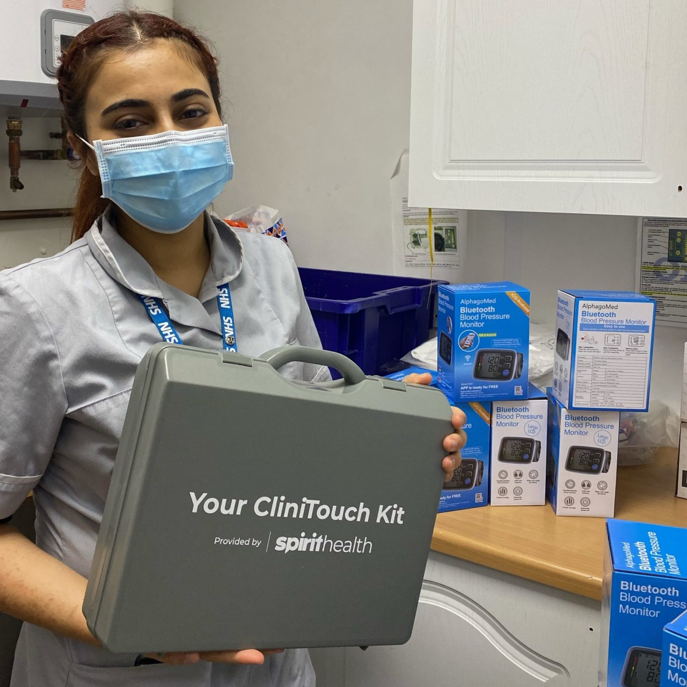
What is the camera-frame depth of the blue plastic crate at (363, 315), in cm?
183.6
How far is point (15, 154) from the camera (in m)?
2.070
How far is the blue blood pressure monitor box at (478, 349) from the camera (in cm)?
139.1
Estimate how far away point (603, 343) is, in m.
1.317
